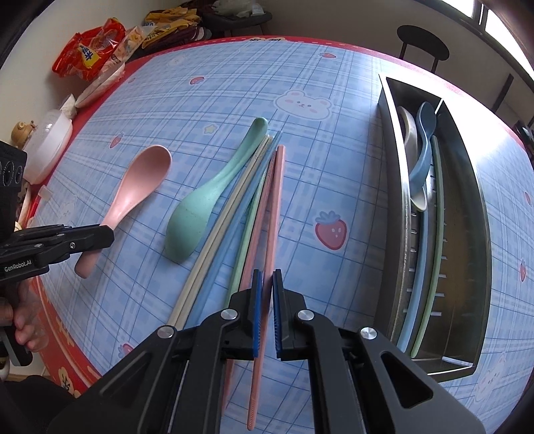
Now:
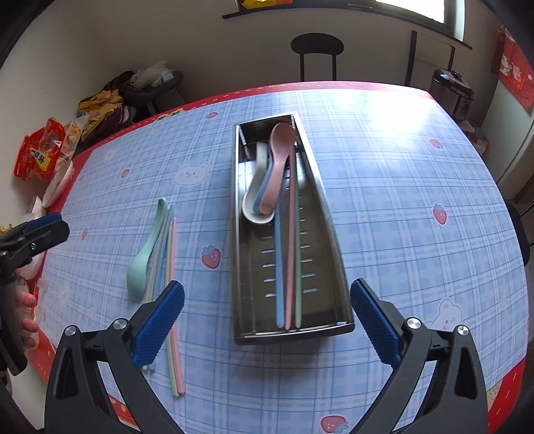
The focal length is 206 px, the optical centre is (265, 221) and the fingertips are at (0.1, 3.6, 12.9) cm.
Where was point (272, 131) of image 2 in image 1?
[420, 106]
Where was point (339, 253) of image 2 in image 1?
[489, 285]
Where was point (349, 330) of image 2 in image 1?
[472, 371]
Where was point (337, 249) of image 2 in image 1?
[489, 279]
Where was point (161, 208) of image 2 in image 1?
[257, 129]
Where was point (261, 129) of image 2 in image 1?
[400, 96]
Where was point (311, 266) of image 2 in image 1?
[442, 284]
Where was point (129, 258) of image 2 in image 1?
[179, 188]
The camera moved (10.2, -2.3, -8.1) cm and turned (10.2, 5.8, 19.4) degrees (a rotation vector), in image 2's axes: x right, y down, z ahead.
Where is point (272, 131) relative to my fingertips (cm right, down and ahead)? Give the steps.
Same point in image 1: (420, 106)
Lens distortion: too large to triangulate
Depth by eye ≈ 27.4 cm
Right of the camera ≈ 1.0 cm
Down from the camera ≈ -12.9 cm
Offset = (right, down, depth) − fingertips = (1.0, -12.9, 27.4) − (0.1, 3.6, 12.9) = (0.9, -16.5, 14.5) cm
Is that point where the fingertips would close? no
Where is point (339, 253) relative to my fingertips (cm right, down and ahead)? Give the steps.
Same point in image 1: (489, 285)
Lens distortion: too large to triangulate
Depth by eye ≈ 16.6 cm
Right of the camera ≈ 6.3 cm
Down from the camera ≈ 2.7 cm
Offset = (right, down, depth) − fingertips = (6.3, 2.7, 16.6) − (0.1, 3.6, 12.9) = (6.2, -0.9, 3.7) cm
Is that point where the fingertips would close? no
